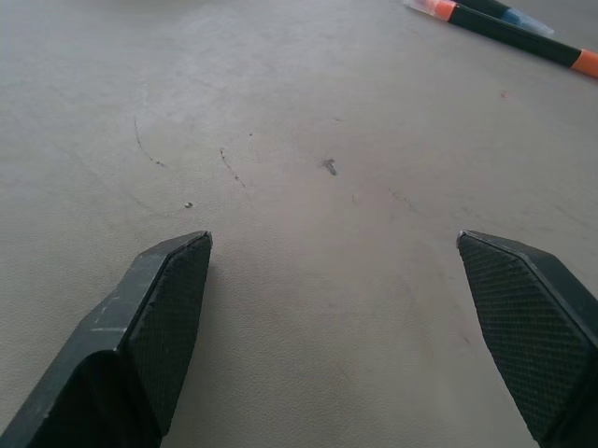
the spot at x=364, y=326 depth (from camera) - 10cm.
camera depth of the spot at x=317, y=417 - 9cm.
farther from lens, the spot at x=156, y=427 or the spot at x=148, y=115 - The spot at x=148, y=115.
